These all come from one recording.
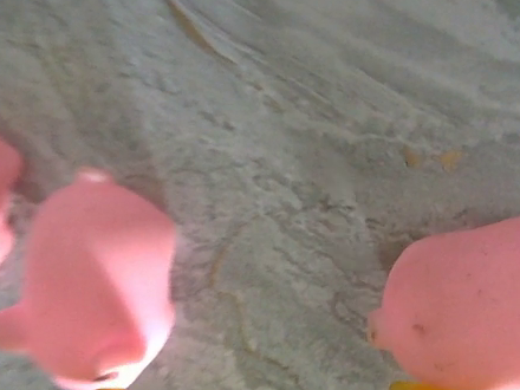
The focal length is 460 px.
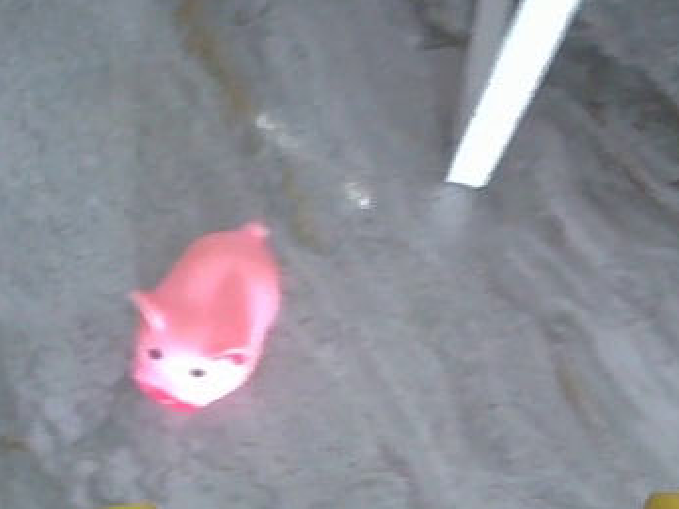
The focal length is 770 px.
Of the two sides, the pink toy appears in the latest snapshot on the left.
